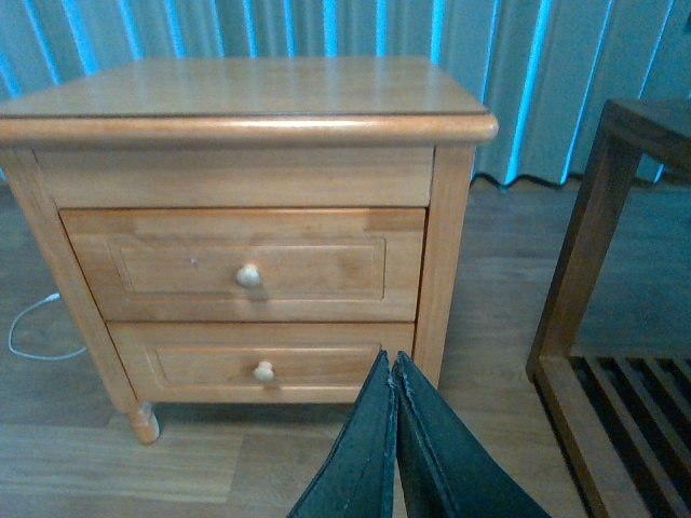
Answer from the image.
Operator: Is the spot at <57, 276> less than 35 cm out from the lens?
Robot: no
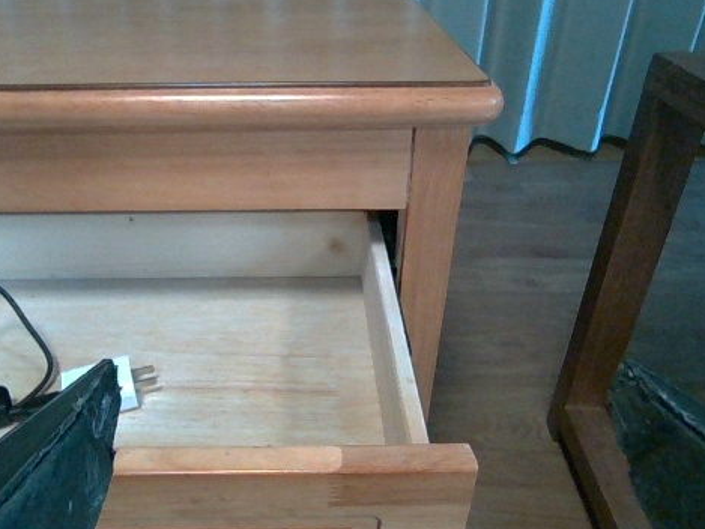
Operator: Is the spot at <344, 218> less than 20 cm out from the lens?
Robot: no
